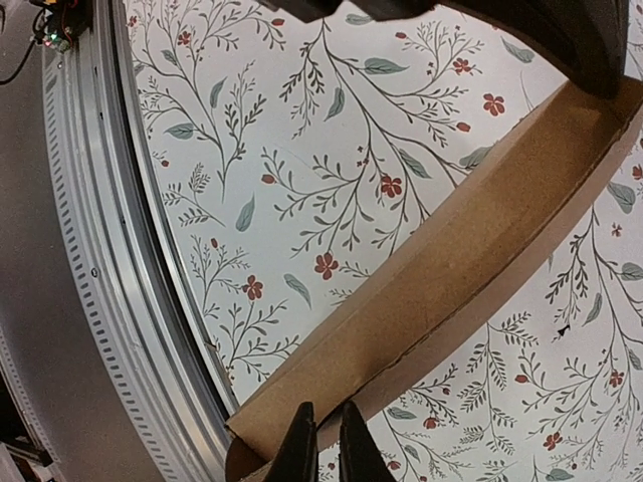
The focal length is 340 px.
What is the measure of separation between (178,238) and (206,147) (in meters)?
0.083

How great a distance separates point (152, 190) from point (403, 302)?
271 mm

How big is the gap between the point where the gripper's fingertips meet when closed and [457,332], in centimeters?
4.8

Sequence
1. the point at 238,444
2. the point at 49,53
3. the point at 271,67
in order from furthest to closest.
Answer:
1. the point at 49,53
2. the point at 271,67
3. the point at 238,444

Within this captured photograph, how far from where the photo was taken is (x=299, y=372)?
11.8cm

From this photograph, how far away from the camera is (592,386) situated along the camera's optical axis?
7.94 inches

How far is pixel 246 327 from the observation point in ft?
0.892

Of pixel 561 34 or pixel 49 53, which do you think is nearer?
pixel 561 34

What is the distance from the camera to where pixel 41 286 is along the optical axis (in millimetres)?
353

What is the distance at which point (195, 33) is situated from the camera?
262 millimetres

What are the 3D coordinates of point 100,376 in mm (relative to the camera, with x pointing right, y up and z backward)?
(-270, -166, -333)

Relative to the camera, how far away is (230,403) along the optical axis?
1.001 feet

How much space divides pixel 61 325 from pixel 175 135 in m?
0.302

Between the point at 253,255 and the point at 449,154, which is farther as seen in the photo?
the point at 253,255

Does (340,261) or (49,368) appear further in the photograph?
(49,368)

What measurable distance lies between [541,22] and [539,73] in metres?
0.163

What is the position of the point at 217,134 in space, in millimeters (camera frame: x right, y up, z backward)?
(-86, 86, -263)

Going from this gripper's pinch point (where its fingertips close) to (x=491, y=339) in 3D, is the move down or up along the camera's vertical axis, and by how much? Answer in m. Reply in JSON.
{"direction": "down", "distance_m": 0.021}

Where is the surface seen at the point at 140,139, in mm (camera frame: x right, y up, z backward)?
(-178, 97, -292)

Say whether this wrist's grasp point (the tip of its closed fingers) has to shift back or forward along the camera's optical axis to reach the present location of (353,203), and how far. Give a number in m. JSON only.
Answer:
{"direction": "forward", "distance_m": 0.147}

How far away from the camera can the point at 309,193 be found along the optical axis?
0.248 m

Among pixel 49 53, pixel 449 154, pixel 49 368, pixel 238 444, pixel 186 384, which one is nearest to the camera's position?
pixel 238 444

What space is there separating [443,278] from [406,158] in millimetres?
146

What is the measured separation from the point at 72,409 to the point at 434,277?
0.540 meters

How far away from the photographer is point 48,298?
350 millimetres

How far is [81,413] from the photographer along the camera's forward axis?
36.2 cm

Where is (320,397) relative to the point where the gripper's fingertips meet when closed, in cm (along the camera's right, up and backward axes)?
(-0.2, -0.3, -2.0)
